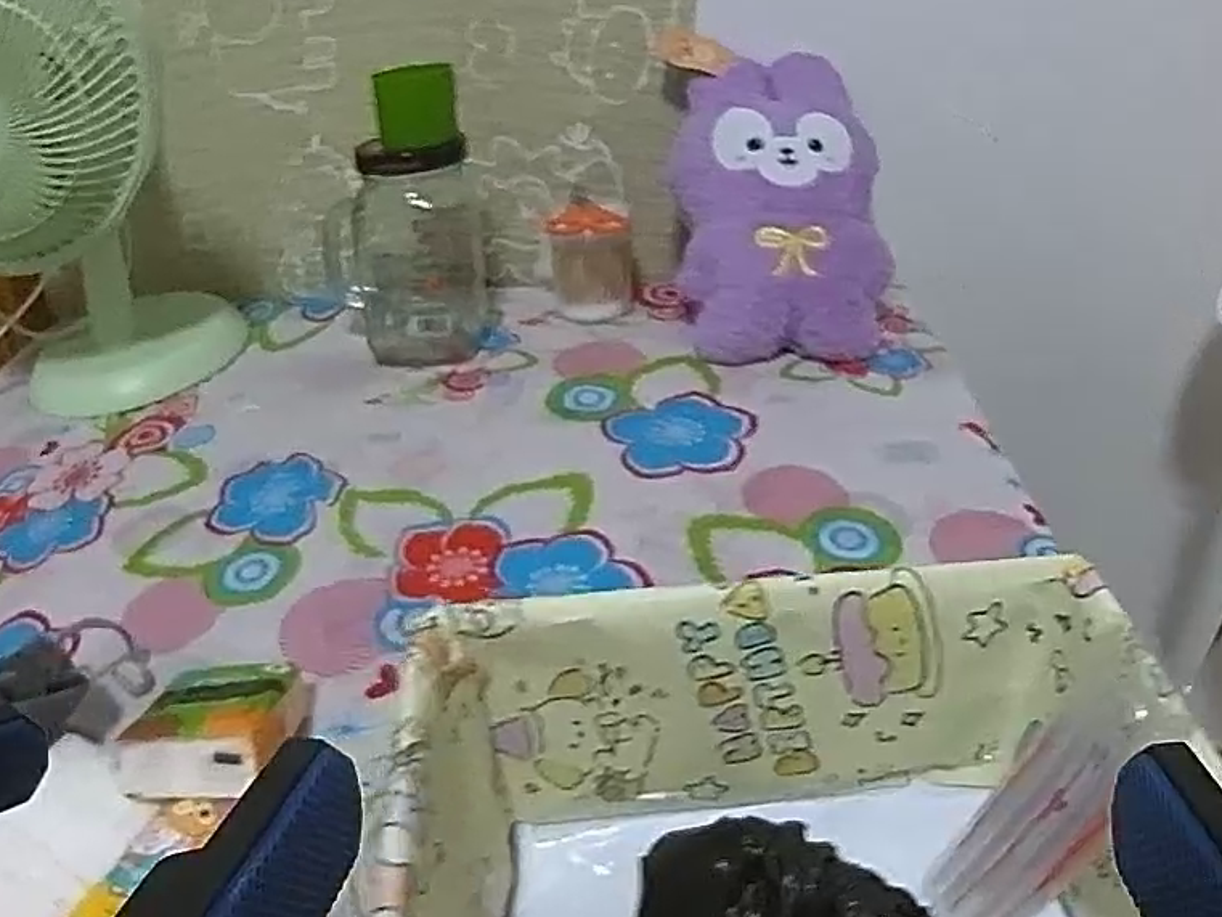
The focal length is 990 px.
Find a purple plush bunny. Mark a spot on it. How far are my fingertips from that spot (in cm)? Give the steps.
Where the fingertips would meet: pixel (741, 753), depth ≈ 12.9 cm
Purple plush bunny: pixel (784, 216), depth ≈ 59.6 cm
Forward = object depth - fingertip depth = 59.6 - 12.9 = 46.7 cm
Right of the fingertips ≈ 3.0 cm
Down from the fingertips ≈ -20.0 cm
Total distance = sqrt(forward^2 + right^2 + down^2) = sqrt(46.7^2 + 3.0^2 + (-20.0)^2) = 50.9 cm
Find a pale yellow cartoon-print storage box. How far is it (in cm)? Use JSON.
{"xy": [744, 681], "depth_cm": 27.7}
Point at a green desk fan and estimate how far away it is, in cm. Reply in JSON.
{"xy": [21, 151], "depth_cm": 42.2}
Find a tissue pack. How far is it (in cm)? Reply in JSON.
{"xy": [198, 745], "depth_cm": 27.5}
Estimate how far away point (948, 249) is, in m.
0.747
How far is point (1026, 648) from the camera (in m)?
0.292
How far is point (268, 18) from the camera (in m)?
0.603
